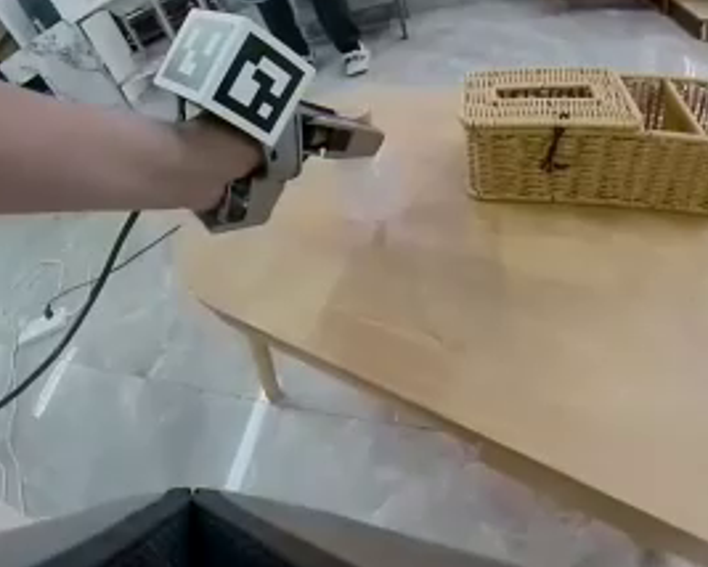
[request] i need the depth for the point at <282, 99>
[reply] approx. 0.274 meters
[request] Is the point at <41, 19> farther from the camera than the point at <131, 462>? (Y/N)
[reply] Y
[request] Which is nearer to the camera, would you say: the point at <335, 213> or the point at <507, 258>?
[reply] the point at <507, 258>
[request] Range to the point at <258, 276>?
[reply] approx. 0.497 meters
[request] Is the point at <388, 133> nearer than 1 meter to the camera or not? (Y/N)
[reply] Y
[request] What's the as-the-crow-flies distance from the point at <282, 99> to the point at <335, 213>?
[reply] approx. 0.273 meters
